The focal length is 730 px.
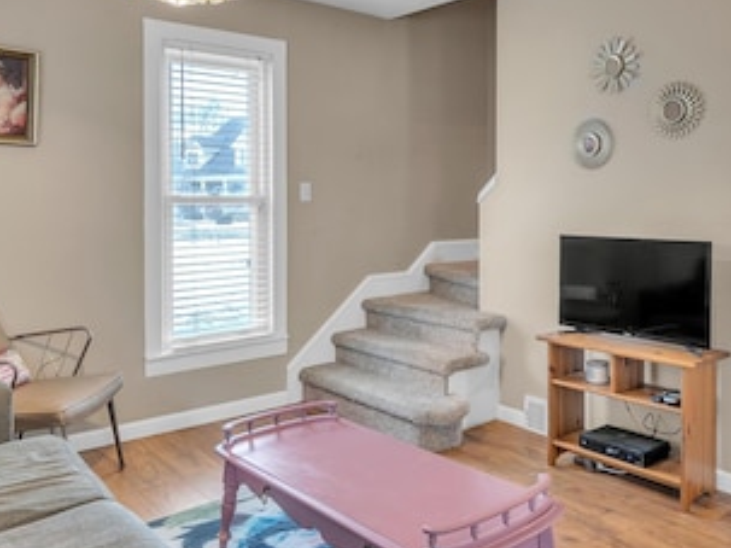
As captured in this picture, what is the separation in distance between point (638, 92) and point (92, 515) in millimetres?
2805

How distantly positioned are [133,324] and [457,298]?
1968 millimetres

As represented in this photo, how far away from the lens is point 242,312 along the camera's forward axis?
173 inches

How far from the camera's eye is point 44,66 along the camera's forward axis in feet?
11.8

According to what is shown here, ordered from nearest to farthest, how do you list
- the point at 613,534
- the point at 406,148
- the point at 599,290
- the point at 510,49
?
the point at 613,534
the point at 599,290
the point at 510,49
the point at 406,148

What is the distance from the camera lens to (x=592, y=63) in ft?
11.5

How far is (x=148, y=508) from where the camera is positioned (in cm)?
321

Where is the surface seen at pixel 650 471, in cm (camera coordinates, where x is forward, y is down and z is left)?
(308, 83, -122)

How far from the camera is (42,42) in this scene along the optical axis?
11.8ft

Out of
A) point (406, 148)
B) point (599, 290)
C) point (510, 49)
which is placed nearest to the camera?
point (599, 290)

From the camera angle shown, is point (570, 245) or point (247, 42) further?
point (247, 42)

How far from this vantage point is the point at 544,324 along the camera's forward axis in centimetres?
389

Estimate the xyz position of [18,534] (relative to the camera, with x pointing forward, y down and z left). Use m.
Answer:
(2.03, 0.66, 0.88)

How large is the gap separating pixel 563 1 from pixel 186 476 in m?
2.96

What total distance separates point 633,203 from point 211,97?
236cm

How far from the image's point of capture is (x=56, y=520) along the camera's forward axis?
2088 millimetres

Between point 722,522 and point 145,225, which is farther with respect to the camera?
point 145,225

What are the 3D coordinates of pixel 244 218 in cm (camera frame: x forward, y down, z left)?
(433, -34, 69)

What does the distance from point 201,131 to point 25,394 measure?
1.62m

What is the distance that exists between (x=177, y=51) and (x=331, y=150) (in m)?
1.08

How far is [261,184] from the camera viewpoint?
4.35 m

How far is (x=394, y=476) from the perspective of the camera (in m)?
2.40

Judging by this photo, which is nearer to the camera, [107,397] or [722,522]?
[722,522]
